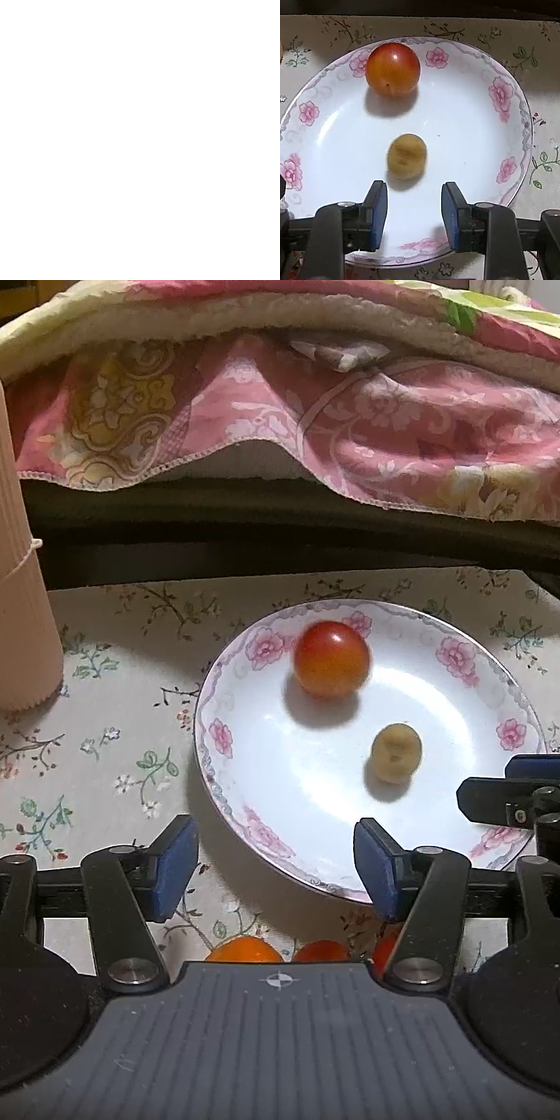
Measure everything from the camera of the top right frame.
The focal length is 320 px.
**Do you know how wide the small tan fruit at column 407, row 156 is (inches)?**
1.0 inches

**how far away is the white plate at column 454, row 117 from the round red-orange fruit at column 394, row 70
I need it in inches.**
2.2 inches

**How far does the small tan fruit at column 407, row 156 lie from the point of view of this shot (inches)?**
8.1 inches

